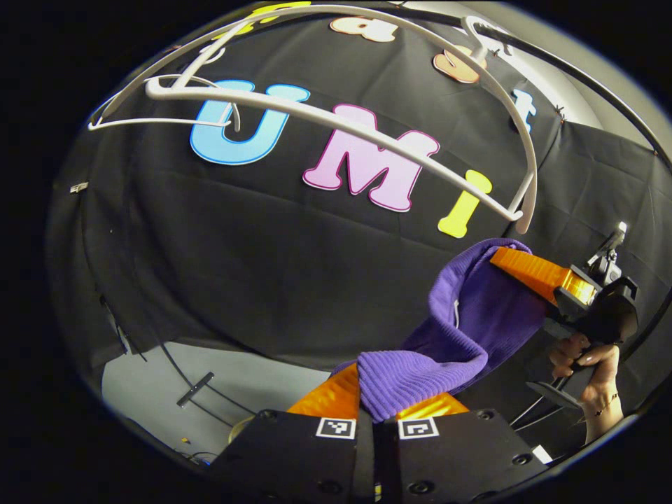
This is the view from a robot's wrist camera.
Of the pair point (500, 287) and point (351, 88), the one farther out is point (351, 88).
Depth comparison of point (483, 99) and point (244, 393): the farther is point (244, 393).
Between point (365, 251) and point (391, 405), the one more in the foreground is point (391, 405).
Seen from the camera, point (442, 94) lies at a depth of 44.7 centimeters.
The real-world distance between point (351, 88) and point (391, 405) is approximately 73.9 centimeters.
Going straight from point (365, 251) to point (244, 393) covers 77.5 centimeters.
The straight-line distance between point (483, 99) and point (500, 287) is 68.5 centimeters.
